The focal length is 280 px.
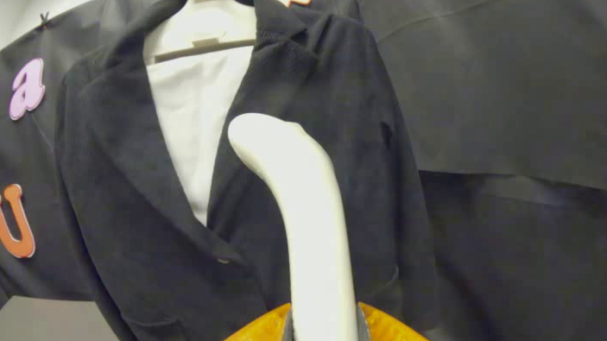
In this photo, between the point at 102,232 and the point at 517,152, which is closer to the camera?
the point at 102,232

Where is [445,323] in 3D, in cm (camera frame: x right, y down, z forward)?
(41.8, 52.2, 63.2)

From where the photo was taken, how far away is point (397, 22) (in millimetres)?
612

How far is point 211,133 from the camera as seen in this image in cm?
26.0

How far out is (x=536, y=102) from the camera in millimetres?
316

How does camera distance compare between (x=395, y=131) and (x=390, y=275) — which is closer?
(x=390, y=275)

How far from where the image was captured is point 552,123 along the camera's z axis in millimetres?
293

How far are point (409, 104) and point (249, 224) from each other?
51.6cm

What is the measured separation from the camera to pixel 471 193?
0.480 metres

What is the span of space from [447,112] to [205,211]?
494mm

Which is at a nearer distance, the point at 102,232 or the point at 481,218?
the point at 102,232

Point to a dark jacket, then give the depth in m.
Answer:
(142, 224), 0.234 m

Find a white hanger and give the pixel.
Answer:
(211,17)

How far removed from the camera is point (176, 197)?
22.6 centimetres

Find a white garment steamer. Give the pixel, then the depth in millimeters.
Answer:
[312,249], 120 millimeters

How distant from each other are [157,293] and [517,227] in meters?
0.559

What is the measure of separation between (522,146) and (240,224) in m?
0.446

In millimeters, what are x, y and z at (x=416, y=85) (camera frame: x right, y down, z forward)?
(255, -234, 581)

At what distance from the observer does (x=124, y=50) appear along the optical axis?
0.224 meters

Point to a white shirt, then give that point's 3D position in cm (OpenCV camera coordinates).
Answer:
(198, 112), at (-10.6, -6.8, 25.9)

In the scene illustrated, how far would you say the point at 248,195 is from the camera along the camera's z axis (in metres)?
0.267
